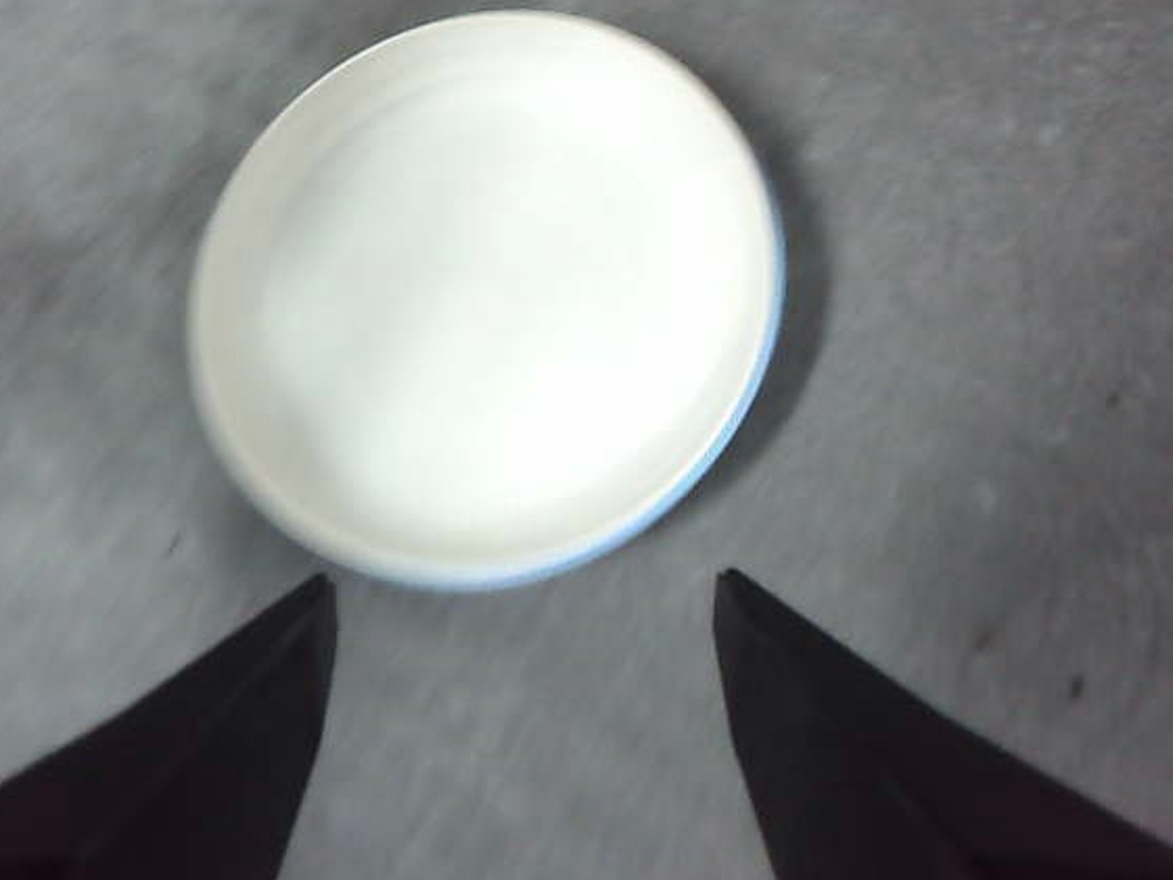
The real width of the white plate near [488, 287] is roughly 20.1 cm.
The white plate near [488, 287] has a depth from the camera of 34.3 cm.
